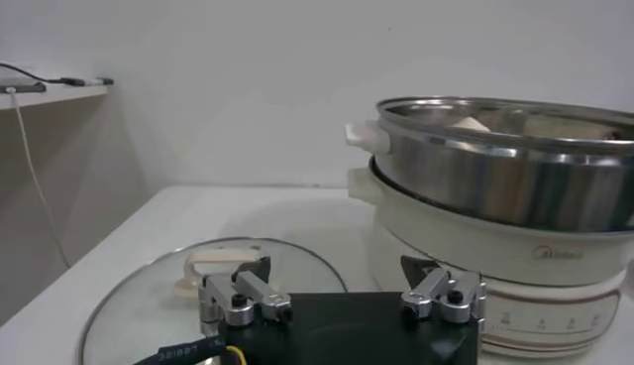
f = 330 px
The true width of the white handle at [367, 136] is 0.045 m.
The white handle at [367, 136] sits 0.349 m from the camera.
